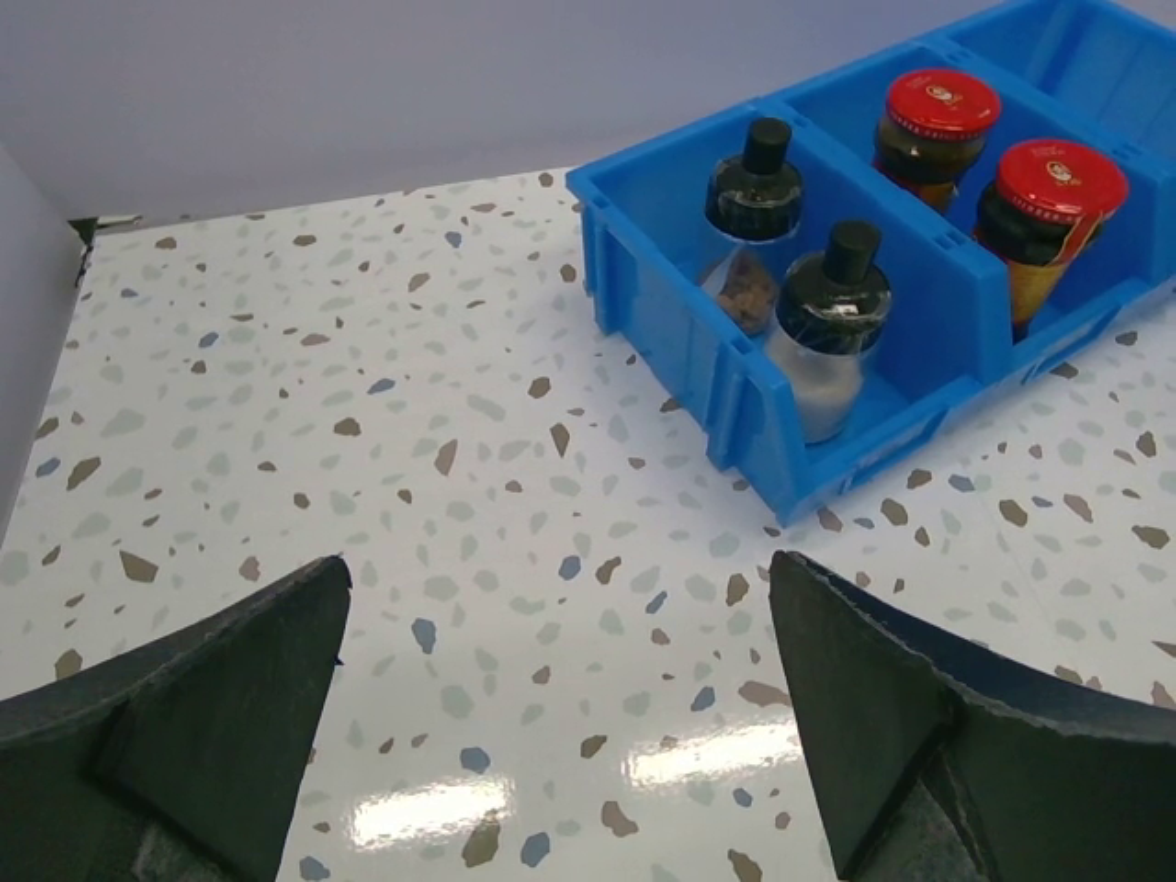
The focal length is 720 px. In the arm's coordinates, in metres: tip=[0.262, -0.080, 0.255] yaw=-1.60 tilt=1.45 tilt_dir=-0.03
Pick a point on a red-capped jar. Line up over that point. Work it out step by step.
Red-capped jar: pixel (941, 111)
Where the gripper would land: (601, 781)
Offset right in the image ≈ 0.210 m
Offset up in the image ≈ 0.337 m
Image right, in the arm's axes = (cos(yaw), sin(yaw)) = (cos(-1.60), sin(-1.60)) = (-0.029, -1.000)
Image up, in the arm's axes = (-sin(yaw), cos(yaw)) = (1.000, -0.029)
Move = offset right × image right + offset up × image up = 0.210 × (-0.029, -1.000) + 0.337 × (1.000, -0.029) = (0.331, -0.220) m
Goal = tip + move = (0.262, -0.080) + (0.331, -0.220) = (0.593, -0.300) m
Distance to move = √(0.331² + (-0.220)²) = 0.397 m
Lined up before the move (within 0.02 m)? 0.397 ≥ 0.02, so no
